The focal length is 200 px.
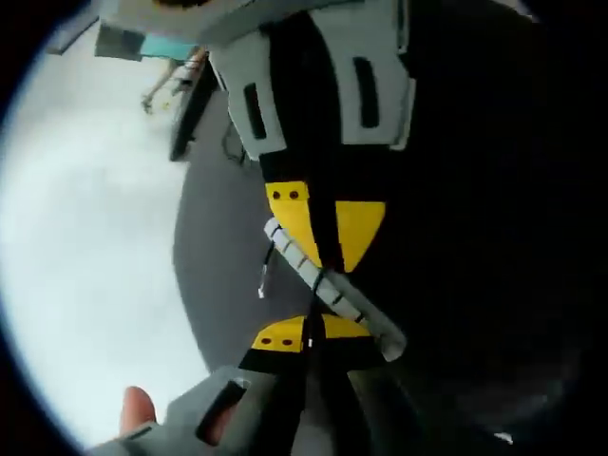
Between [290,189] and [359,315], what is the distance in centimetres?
7.5

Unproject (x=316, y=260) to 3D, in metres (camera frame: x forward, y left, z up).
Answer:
(0.106, -0.005, -0.017)

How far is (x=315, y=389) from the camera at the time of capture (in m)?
0.126

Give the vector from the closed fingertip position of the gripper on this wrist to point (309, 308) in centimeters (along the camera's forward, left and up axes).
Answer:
(0.8, -0.3, -0.5)

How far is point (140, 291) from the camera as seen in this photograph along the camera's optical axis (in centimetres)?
36.6

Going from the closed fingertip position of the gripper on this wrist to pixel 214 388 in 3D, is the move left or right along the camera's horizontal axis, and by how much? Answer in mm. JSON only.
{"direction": "left", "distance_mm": 27}

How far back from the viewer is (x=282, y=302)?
0.506 ft

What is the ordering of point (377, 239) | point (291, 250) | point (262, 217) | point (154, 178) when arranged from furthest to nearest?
1. point (154, 178)
2. point (262, 217)
3. point (291, 250)
4. point (377, 239)

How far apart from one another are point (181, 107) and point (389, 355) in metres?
1.419

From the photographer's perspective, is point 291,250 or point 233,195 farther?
point 233,195

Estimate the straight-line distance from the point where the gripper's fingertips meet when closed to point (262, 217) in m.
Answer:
0.088

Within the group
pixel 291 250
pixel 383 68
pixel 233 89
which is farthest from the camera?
pixel 291 250

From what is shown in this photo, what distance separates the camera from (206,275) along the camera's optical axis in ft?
0.928

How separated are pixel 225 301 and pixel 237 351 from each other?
7.0 cm

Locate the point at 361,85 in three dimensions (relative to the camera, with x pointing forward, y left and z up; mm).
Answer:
(55, -18, 49)

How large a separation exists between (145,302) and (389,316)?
0.539 m

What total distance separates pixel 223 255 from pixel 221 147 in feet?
0.521

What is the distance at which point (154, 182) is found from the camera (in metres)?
0.691

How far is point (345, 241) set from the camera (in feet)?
0.297

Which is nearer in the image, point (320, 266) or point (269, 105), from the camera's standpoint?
point (269, 105)

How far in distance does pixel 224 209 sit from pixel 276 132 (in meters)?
0.187

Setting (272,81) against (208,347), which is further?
(208,347)

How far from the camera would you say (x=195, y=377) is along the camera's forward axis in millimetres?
298

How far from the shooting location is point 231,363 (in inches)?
9.27

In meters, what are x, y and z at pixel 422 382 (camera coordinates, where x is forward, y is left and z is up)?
(0.075, -0.065, -0.088)

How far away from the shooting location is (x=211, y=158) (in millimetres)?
294

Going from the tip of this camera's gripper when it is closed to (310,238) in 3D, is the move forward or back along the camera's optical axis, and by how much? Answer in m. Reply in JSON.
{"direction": "back", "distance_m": 0.027}
